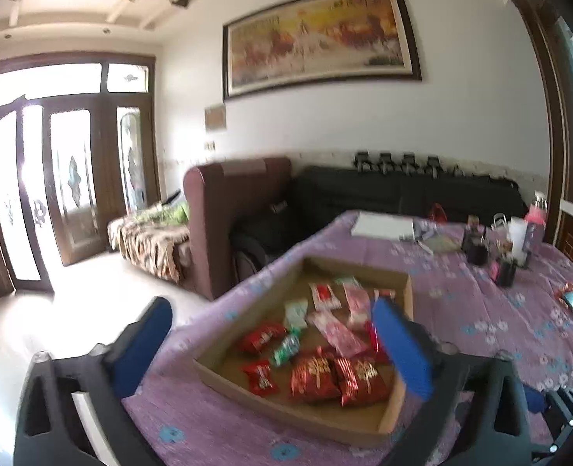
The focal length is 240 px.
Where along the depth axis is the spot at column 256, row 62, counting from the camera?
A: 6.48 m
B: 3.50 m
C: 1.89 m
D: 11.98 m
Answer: C: 1.89 m
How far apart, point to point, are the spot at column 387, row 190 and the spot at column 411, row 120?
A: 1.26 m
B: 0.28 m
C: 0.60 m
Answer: C: 0.60 m
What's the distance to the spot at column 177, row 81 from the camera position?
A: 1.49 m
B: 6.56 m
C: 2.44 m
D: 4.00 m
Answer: C: 2.44 m
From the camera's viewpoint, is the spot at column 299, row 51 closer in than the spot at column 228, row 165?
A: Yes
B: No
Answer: B: No
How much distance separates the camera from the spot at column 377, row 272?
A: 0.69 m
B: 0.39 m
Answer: B: 0.39 m
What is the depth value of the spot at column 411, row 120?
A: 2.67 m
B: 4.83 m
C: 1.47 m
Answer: C: 1.47 m
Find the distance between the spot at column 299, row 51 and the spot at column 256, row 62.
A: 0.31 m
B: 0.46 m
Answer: B: 0.46 m
